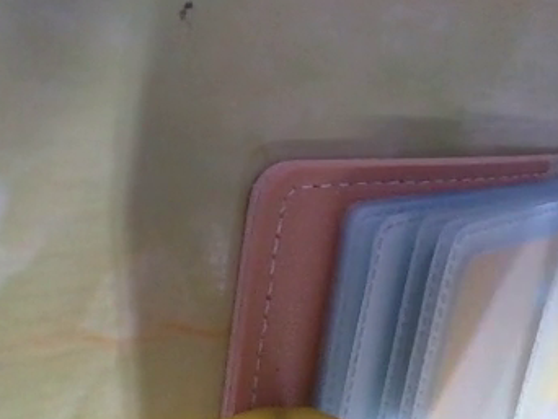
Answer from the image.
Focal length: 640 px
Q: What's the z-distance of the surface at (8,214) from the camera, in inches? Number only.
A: 2.5
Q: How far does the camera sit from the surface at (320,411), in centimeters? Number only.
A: 8.8
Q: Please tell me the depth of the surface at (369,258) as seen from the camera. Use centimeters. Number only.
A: 9.3
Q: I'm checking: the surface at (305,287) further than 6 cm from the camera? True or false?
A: true
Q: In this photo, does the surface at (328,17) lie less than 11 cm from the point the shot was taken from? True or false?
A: true
